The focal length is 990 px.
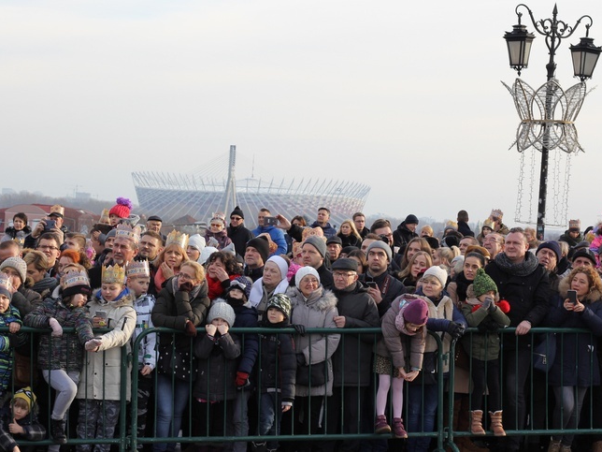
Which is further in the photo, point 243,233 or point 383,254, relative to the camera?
point 243,233

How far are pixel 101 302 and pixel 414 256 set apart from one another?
3.09 meters

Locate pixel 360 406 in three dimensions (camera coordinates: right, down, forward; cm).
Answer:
(51, 154, 844)

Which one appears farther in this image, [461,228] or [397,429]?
[461,228]

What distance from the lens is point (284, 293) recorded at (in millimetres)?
8559

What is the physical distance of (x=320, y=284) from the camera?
27.9 feet

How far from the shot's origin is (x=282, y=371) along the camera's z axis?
818cm

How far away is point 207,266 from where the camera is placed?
870 cm

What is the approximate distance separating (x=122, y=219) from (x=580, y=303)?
22.3ft

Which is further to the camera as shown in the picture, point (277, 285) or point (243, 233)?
point (243, 233)

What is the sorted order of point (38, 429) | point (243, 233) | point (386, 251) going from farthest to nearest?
point (243, 233) > point (386, 251) > point (38, 429)

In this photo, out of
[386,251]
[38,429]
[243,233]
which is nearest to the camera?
[38,429]

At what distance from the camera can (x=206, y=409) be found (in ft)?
27.2

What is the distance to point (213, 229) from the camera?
13242 millimetres

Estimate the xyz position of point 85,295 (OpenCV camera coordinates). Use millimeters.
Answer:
(-1734, 557, 8005)

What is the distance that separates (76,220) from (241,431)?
32.4 meters

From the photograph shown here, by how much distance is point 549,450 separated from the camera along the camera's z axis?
8891mm

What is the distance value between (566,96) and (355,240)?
4.11 m

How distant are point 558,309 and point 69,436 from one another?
14.2 ft

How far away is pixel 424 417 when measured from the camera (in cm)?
853

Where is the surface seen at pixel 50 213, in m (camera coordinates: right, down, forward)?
(-3.73, -0.18, 14.84)

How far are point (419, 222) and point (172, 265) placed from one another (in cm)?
690

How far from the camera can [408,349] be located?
328 inches
